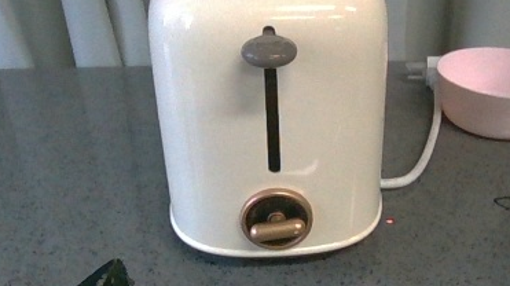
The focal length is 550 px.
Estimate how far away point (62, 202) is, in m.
0.39
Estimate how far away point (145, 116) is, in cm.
51.1
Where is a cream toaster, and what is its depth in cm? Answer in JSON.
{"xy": [268, 59], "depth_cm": 22.9}
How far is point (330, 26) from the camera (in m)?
0.25
